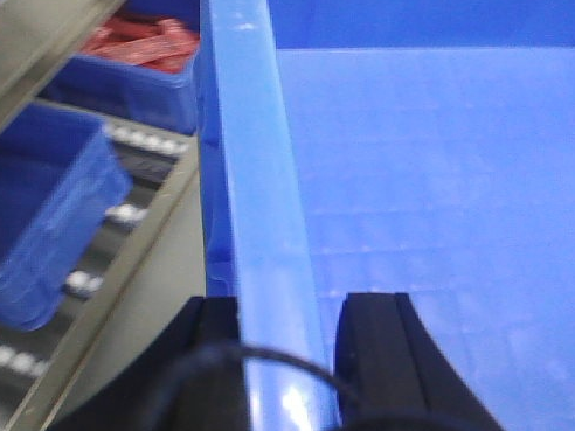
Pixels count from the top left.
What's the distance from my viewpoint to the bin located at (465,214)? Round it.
0.32m
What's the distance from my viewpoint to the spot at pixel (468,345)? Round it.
0.29m
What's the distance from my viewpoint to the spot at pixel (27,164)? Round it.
1.05m
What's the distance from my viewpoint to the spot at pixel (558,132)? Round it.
0.35m
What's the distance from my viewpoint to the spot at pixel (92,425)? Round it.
0.08m
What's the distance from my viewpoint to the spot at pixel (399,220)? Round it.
0.31m
